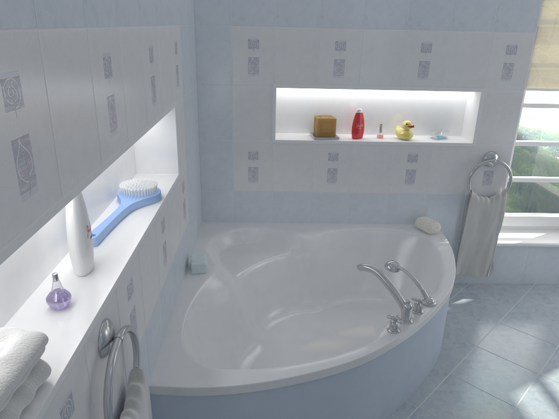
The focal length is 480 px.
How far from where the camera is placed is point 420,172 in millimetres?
3112

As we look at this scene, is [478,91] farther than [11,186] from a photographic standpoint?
Yes

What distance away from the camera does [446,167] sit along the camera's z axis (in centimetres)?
310

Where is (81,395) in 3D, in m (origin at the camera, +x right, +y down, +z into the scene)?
(-0.45, 0.43, 1.11)

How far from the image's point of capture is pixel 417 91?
3.12m

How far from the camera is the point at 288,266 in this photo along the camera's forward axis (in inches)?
118

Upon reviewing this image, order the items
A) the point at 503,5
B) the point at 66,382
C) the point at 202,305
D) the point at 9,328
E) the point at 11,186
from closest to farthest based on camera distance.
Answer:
the point at 11,186
the point at 9,328
the point at 66,382
the point at 202,305
the point at 503,5

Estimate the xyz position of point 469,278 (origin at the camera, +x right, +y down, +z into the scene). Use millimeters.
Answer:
(1336, 485, 3401)

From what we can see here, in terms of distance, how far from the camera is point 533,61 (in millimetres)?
3045

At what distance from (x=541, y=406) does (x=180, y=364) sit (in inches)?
68.1

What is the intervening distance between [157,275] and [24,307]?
27.3 inches

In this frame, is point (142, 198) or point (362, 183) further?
point (362, 183)

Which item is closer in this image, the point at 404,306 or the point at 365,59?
the point at 404,306

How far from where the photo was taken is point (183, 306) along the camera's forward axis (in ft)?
7.37

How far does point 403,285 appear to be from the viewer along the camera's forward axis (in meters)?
3.09

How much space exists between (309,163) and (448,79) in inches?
38.2

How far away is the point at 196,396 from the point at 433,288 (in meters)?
1.52

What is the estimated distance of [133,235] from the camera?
1624mm

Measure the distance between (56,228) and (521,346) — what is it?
2.53 meters

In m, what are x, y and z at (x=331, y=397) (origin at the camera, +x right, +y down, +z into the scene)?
(0.21, 0.76, 1.95)

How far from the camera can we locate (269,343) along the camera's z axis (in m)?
2.69

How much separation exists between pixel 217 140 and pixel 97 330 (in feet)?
6.35

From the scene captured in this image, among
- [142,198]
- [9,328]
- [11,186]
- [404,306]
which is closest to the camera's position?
[11,186]
